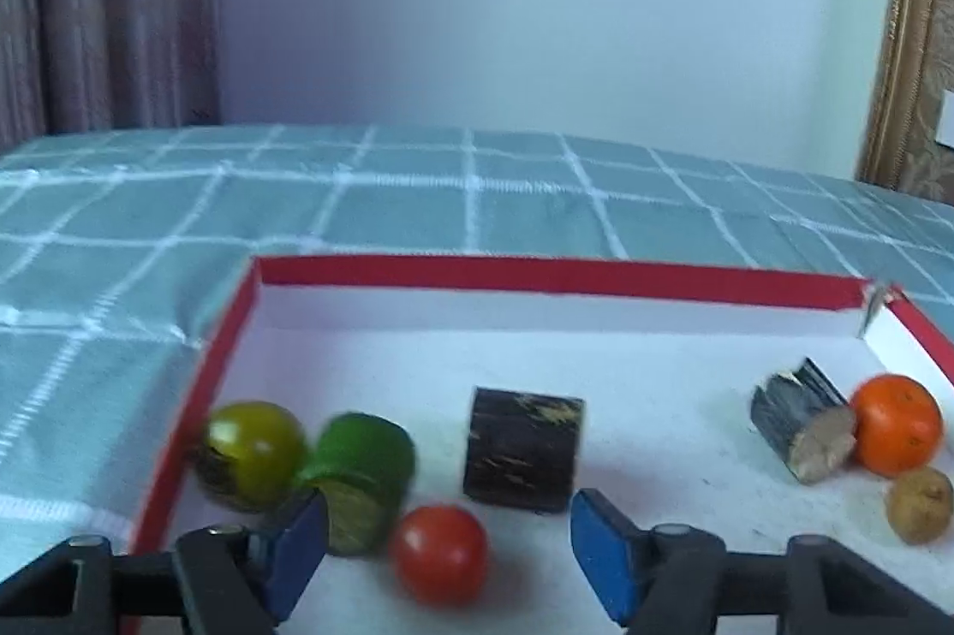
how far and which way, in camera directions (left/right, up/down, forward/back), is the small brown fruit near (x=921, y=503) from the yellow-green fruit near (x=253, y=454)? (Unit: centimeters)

21.9 to the right, 2.4 down, 0.1 forward

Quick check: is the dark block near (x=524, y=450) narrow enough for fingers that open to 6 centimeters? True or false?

true

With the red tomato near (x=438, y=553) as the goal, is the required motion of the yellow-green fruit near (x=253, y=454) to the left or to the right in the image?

right

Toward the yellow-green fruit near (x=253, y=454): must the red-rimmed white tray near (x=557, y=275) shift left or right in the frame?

left

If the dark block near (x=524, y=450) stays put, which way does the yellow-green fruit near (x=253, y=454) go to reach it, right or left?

right

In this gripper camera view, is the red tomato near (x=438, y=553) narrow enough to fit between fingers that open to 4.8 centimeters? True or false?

true

